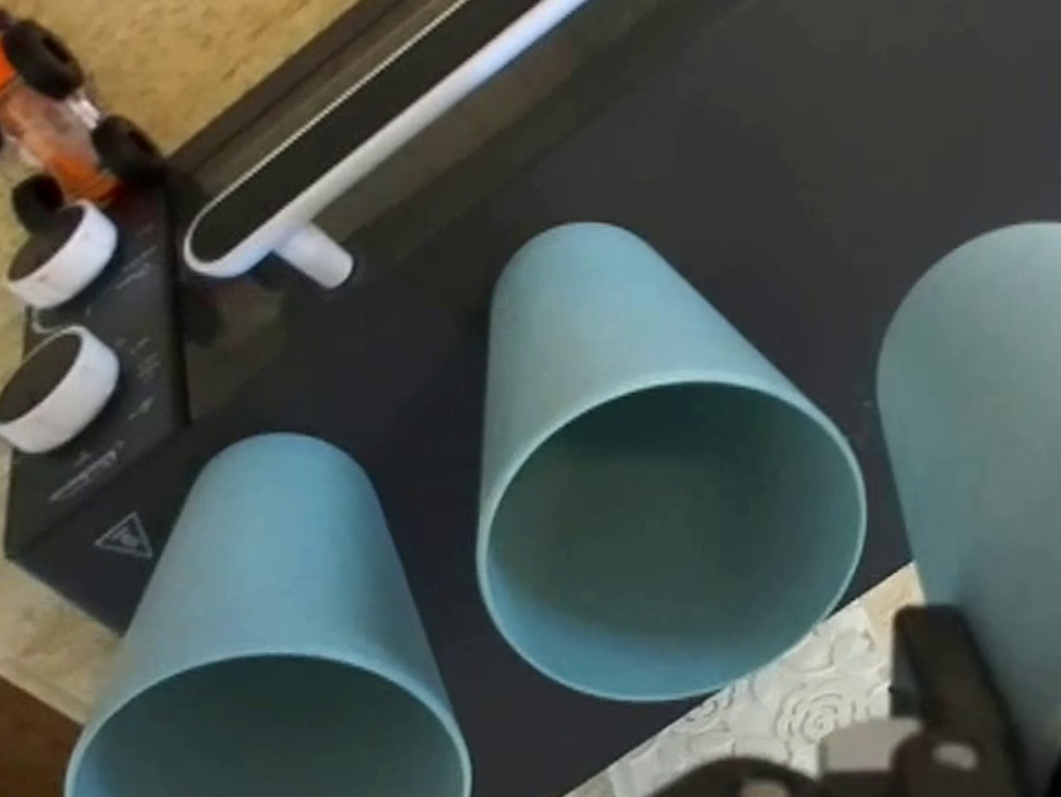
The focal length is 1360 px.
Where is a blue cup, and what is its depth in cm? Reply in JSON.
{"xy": [271, 773], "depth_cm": 37.3}
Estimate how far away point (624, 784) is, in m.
0.695
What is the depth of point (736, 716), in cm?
70.7
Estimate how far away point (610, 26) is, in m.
0.390
